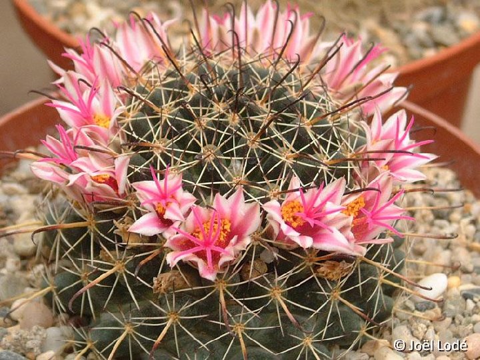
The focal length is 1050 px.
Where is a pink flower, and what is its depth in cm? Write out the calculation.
Position in the image: (313, 218)
Opposite edges: (266, 203), (362, 249)
Size in the image = √((362 - 266)² + (249 - 203)²) = 106 px
Actual size ≈ 2.0 cm
Depth = focal length × actual size / size in the image = 1050 × 2.0 / 106 = 19.8 cm
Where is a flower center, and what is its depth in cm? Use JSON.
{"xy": [214, 231], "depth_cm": 19.5}
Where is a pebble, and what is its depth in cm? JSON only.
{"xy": [435, 285], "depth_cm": 23.4}
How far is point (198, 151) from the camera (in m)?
0.208
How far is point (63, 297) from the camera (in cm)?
22.1
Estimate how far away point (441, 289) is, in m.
0.234
